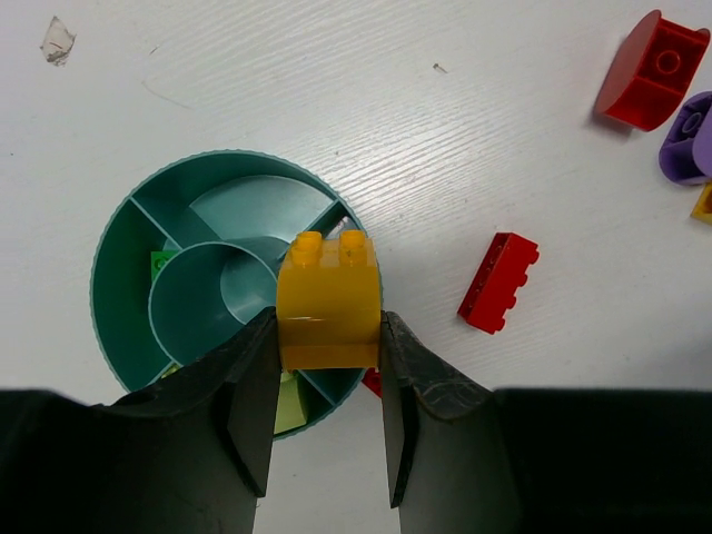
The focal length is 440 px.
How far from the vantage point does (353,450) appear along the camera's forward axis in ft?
1.049

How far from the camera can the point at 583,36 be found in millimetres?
288

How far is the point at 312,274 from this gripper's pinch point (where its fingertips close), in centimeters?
1.7

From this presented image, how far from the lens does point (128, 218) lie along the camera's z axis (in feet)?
0.751

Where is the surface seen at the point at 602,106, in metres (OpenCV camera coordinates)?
(0.163, -0.105, 0.276)

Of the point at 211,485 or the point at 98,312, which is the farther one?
the point at 98,312

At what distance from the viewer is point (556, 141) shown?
295mm

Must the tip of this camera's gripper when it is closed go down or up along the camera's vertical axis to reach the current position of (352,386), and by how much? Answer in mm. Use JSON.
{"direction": "down", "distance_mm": 41}

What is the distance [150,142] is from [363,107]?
152 mm

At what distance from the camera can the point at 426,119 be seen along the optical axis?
29.7cm

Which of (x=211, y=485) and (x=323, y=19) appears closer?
(x=211, y=485)

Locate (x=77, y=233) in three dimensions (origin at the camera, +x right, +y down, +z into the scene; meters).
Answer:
(-0.197, -0.028, 0.315)

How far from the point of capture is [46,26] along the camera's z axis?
0.994 feet

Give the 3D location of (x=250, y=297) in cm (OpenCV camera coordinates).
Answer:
(-6.3, 1.7, 28.5)

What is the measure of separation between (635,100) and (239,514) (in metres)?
0.298

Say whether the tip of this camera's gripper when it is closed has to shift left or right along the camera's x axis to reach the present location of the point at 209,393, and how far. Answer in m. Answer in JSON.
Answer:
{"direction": "left", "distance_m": 0.019}

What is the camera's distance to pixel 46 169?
31.2cm

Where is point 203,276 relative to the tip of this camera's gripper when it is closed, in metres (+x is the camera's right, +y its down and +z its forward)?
(-0.077, -0.014, 0.099)

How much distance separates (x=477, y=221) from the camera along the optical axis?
302 mm

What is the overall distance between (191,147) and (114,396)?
19.4 cm

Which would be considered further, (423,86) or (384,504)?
(384,504)

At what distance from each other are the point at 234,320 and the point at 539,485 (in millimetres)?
268

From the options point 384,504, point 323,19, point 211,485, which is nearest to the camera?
point 211,485

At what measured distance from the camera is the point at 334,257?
163 millimetres

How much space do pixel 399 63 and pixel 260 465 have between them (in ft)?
0.894

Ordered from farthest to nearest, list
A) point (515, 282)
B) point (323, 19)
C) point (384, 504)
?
point (384, 504) → point (323, 19) → point (515, 282)

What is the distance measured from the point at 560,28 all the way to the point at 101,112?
321 mm
